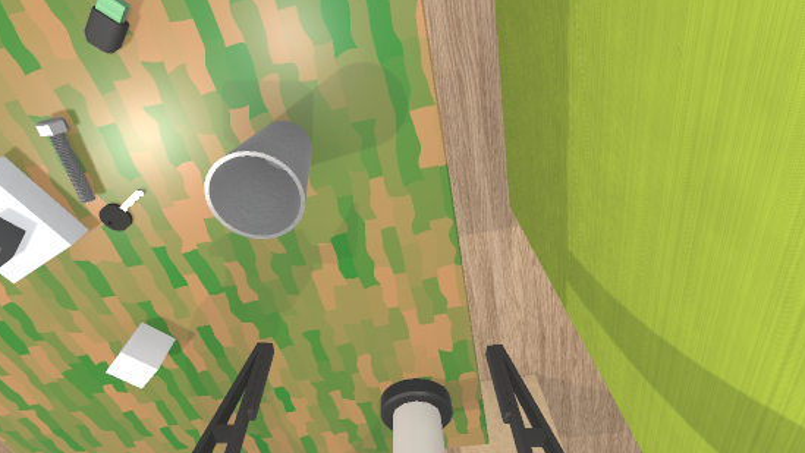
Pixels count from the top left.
Distance and direction, both horizontal and vertical, from the gripper's aim to the block located at [141, 355] in centimetres? Return JSON. Count right and down as positive.
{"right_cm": -25.5, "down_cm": 26.5}

in gripper frame, up/down to the plug in centimetres? Return JSON. Count down as positive.
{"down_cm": -6.0}

Say whether I should move up or down, in my camera's view, to point at the spot at [207, 10]. Return JSON.
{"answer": "up"}

How far should you strafe to line up with the box located at [13, 205] in centimetres? Return JSON. Use signs: + is right.
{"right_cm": -32.1}

